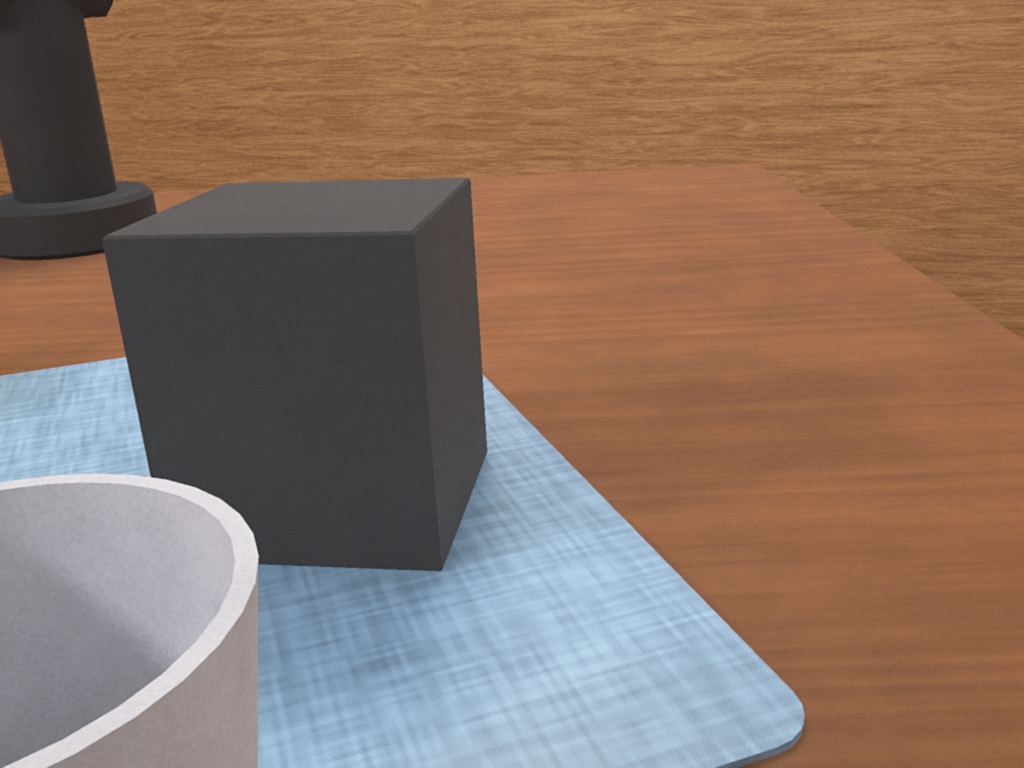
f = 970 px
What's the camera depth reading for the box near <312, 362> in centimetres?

Approx. 25.2 cm.

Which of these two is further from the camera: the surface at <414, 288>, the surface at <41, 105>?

The surface at <41, 105>.

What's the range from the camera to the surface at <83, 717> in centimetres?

Approx. 16.3 cm.

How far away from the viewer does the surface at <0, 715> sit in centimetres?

Approx. 15.8 cm.

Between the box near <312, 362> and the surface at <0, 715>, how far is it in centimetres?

Approx. 11.6 cm.

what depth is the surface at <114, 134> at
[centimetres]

Approx. 341.1 cm.

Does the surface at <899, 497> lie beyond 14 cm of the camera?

Yes.

